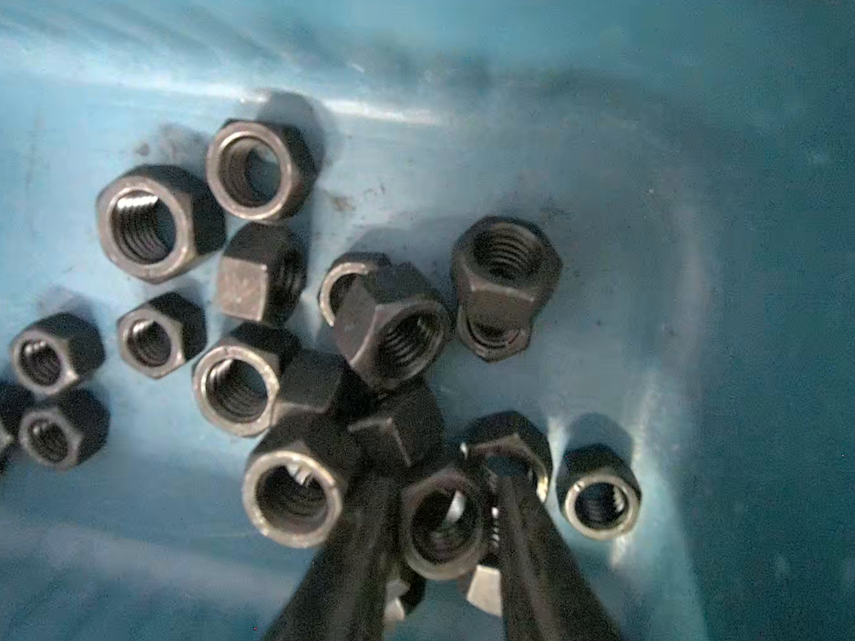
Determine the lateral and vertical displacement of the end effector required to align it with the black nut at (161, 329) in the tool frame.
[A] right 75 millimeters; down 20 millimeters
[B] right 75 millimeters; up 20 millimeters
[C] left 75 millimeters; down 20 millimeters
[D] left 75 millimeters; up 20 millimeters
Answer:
[D]
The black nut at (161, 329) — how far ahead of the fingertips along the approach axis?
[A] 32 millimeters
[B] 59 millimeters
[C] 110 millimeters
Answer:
[A]
